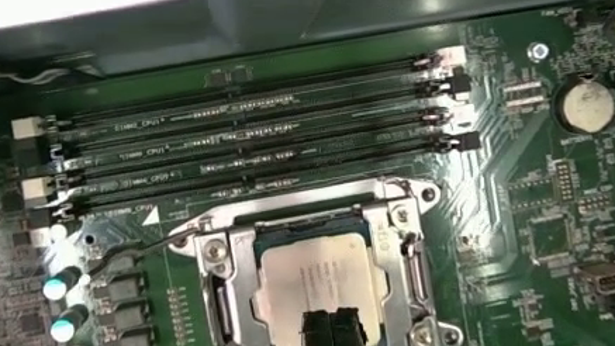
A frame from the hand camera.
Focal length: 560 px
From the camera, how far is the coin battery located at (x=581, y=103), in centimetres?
approx. 21.3 cm
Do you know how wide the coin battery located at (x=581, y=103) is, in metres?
approx. 0.022 m
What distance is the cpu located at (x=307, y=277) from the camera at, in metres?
approx. 0.203 m
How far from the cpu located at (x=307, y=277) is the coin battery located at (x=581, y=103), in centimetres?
approx. 12.4 cm
